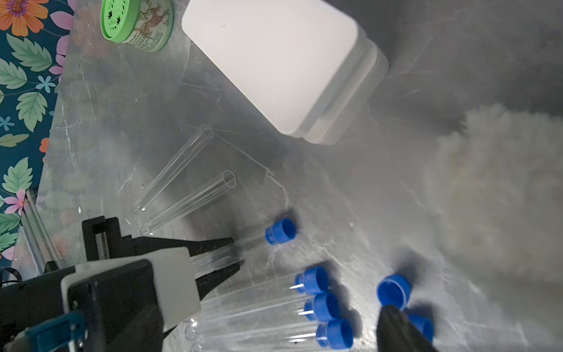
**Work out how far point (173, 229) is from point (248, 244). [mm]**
104 mm.

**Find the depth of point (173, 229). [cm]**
30.7 cm.

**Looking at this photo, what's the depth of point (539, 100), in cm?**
14.7 cm.

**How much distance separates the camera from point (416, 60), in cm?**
17.8 cm.

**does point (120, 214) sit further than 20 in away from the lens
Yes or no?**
No.

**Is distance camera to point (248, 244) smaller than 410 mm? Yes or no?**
Yes.

